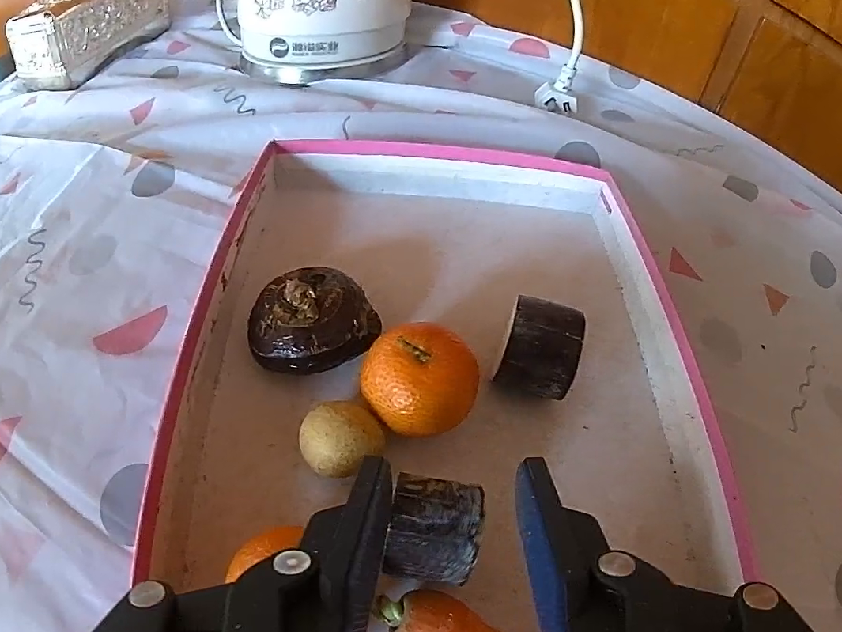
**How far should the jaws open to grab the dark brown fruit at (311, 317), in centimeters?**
4.7cm wide.

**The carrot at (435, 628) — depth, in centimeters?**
Roughly 11.5cm.

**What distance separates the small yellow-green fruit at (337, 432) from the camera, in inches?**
Estimated at 5.7in.

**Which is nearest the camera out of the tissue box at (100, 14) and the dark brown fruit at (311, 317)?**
The dark brown fruit is nearer.

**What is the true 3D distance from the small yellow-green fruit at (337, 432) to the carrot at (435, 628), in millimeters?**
About 65mm, straight-line.

